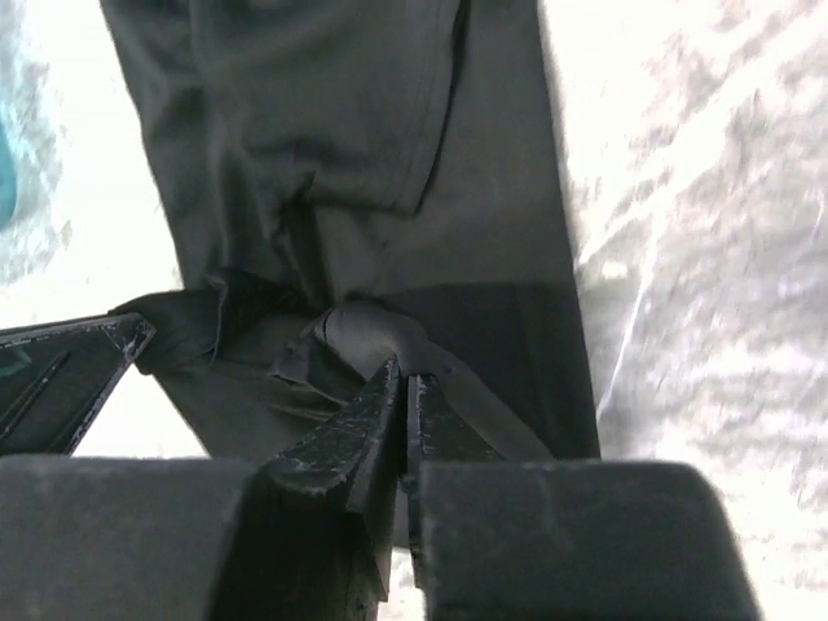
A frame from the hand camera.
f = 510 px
gripper pushed 24 centimetres where it points... still short of the black cloth at (346, 149)? Yes or no? Answer: no
The black cloth at (346, 149) left of the gripper? Yes or no? Answer: yes
